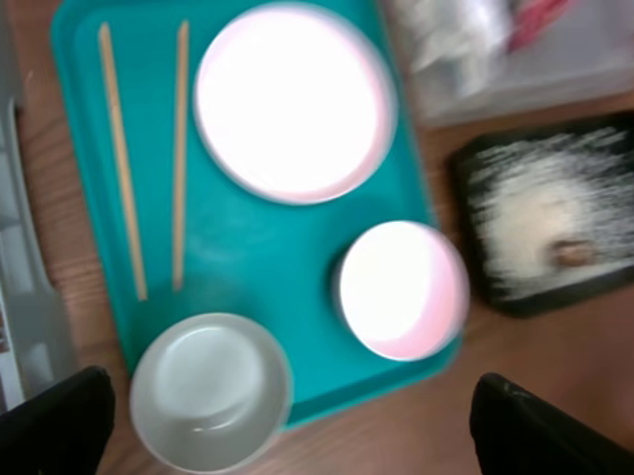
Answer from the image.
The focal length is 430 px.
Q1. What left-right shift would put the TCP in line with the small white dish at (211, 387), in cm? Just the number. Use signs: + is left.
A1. +7.0

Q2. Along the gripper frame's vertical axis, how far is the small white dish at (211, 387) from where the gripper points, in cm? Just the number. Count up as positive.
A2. -20.3

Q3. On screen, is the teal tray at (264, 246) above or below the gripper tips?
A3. above

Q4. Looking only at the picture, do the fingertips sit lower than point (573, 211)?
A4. yes

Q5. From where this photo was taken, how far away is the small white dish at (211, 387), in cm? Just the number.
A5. 36.6

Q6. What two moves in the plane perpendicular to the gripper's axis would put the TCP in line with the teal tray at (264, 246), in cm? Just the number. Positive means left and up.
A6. (+2.7, -10.7)

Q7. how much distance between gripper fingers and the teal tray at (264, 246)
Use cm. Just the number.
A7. 30.1

